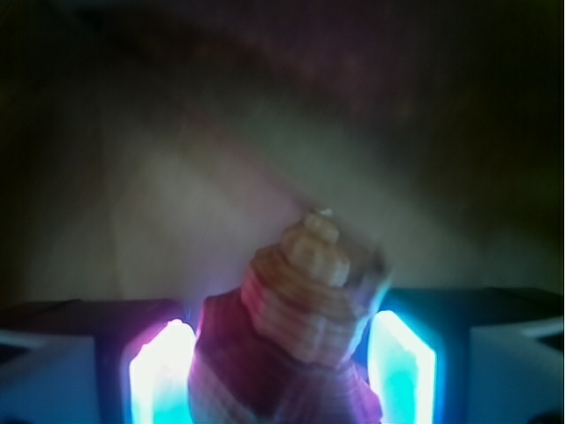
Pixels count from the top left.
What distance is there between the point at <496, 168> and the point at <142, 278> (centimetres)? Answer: About 14.4 cm.
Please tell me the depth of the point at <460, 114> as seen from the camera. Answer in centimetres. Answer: 10.7 cm.
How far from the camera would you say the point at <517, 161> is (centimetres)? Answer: I'd say 10.6 cm.
